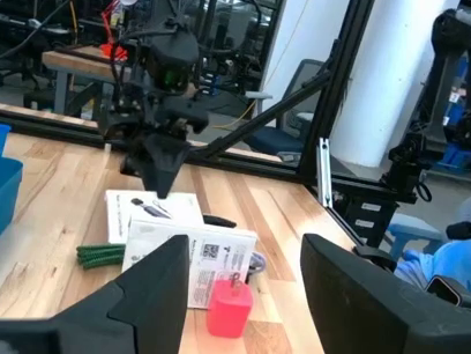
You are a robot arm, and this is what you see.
### What's the grasp width for the pink plug?
approx. 3 cm

### Actual length of the pink plug, please.
approx. 5 cm

### Measure the straight-line distance from the pink plug located at (231, 299) to the white box located at (221, 245).
approx. 5 cm

